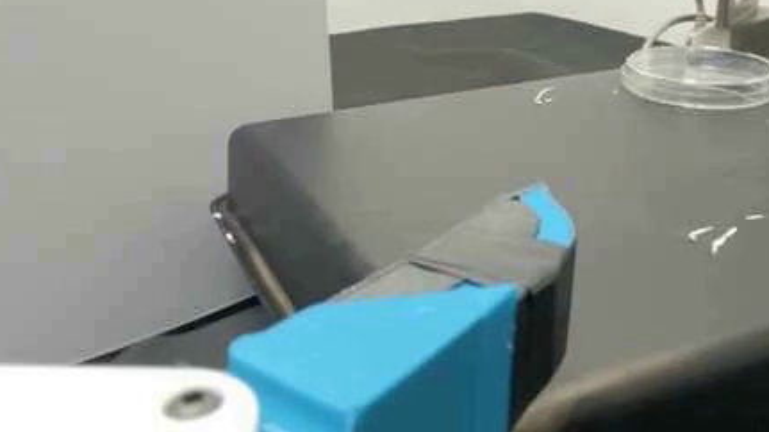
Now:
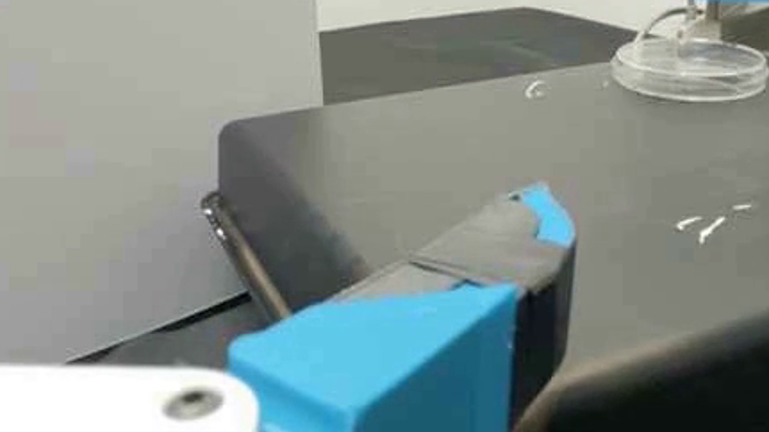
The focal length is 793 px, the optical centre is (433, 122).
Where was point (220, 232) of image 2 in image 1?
[229, 236]
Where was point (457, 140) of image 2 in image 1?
[467, 146]
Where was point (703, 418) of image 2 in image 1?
[714, 430]
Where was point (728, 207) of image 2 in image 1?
[741, 217]
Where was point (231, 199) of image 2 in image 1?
[240, 203]
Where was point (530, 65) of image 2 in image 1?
[540, 71]
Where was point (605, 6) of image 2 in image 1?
[615, 11]
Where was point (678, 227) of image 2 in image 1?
[691, 237]
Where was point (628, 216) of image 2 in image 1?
[639, 226]
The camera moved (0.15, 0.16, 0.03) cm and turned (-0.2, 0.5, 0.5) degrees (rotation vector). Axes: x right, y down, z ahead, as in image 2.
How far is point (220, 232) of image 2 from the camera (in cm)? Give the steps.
Match in image 1: (229, 236)
Lens distortion: small
Without the rotation = (229, 236) rotated by (0.2, -0.5, -0.5) degrees = (223, 235)
Shift in x = 223 - 220 = 3 px, too small to triangulate
Depth ≈ 40.2 cm
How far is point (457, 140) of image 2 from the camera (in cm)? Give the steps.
Match in image 1: (467, 146)
Lens distortion: small
Without the rotation = (467, 146) rotated by (0.2, -0.5, -0.5) degrees = (460, 143)
Shift in x = 460 - 457 = 3 px, too small to triangulate
Depth ≈ 38.2 cm
